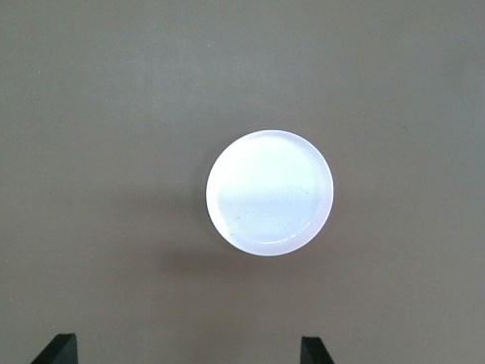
Relative to my gripper, is the pale pink plate seen at (269, 193) on the left or the right?
=> right
Measured only along the gripper's pointing direction, how far away from the fingertips is the pale pink plate seen at (269, 193)? [centimeters] Roughly is fine.
=> about 41 centimeters
How far above or below the gripper's pointing line is the pale pink plate seen at (269, 193) in the wrist camera image? [centimeters] Roughly is fine.
=> up: 3 centimeters
